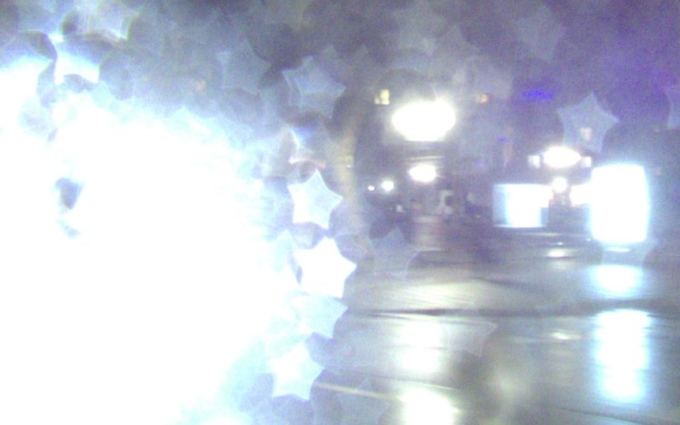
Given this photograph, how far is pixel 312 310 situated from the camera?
1357cm

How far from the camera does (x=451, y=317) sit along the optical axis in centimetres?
1198

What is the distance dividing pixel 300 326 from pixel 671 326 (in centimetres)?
652

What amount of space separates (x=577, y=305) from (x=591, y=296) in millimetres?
1321

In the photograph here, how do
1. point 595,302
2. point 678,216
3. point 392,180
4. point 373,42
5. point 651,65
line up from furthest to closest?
point 392,180, point 651,65, point 678,216, point 373,42, point 595,302

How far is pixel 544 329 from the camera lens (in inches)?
422

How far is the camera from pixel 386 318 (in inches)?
484

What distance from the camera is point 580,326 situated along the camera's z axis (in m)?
10.7

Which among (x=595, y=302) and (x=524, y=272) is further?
(x=524, y=272)

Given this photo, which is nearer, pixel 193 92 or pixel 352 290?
pixel 352 290

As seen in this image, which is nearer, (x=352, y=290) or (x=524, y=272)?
(x=352, y=290)

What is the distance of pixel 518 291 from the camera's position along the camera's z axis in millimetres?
14628

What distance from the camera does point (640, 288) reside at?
14.5m

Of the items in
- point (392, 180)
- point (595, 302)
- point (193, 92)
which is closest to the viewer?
point (595, 302)

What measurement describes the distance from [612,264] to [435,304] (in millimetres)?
7937

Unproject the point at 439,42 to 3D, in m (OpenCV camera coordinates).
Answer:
(3.58, -5.94, 28.05)

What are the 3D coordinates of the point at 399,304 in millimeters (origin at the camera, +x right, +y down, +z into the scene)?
(1029, 1512, 13375)

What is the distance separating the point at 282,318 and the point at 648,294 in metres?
6.61

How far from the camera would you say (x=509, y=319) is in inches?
464

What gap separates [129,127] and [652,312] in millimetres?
48019

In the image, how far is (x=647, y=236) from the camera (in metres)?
18.3

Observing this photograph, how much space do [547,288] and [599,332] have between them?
4.77 m

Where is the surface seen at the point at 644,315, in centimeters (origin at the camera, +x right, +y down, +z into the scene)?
(488, 160, 1256)
